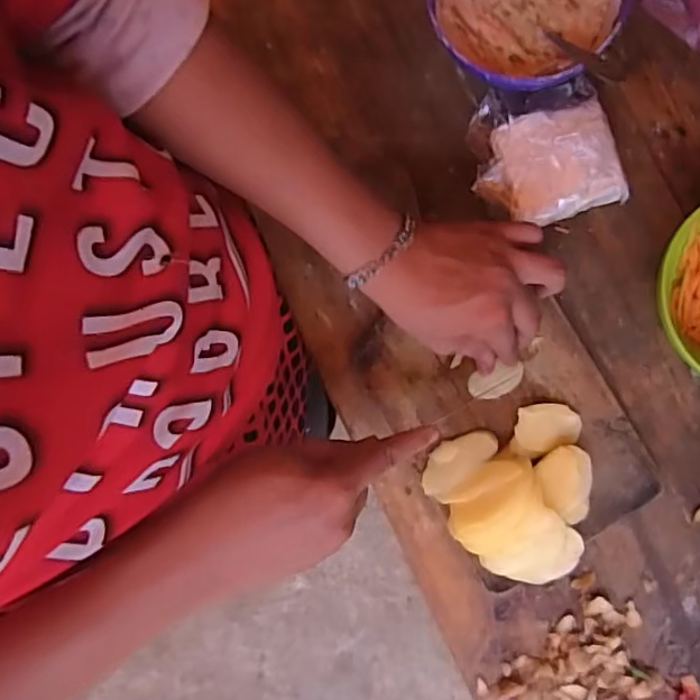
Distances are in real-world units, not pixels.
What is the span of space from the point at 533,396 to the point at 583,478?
73 millimetres

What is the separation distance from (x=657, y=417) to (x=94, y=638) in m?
0.410

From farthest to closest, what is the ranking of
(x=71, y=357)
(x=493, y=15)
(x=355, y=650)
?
(x=355, y=650) → (x=493, y=15) → (x=71, y=357)

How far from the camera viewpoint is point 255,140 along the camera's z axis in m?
0.369

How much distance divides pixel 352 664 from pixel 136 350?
1185mm

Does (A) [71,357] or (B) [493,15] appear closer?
(A) [71,357]

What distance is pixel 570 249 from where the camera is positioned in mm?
508

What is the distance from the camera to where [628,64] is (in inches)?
19.54

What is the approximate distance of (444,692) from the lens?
1.294 metres

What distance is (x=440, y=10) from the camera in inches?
19.13

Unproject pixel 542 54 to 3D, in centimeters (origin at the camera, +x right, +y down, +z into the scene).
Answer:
(15.2, -23.1, 46.3)

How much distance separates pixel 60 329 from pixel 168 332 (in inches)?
1.87

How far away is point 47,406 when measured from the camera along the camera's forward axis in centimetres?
27.6

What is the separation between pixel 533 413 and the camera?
1.603 ft

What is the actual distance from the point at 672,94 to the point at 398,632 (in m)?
1.132

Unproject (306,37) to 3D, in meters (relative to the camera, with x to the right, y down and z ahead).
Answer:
(-0.032, -0.270, 0.545)

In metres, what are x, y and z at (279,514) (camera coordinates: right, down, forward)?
(-0.037, 0.097, 0.403)

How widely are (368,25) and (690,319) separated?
0.363 metres

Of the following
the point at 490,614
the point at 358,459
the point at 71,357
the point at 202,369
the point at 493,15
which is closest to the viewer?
the point at 71,357

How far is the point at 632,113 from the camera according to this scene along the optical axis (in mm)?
506

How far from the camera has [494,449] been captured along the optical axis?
1.624 ft

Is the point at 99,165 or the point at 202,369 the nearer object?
the point at 99,165
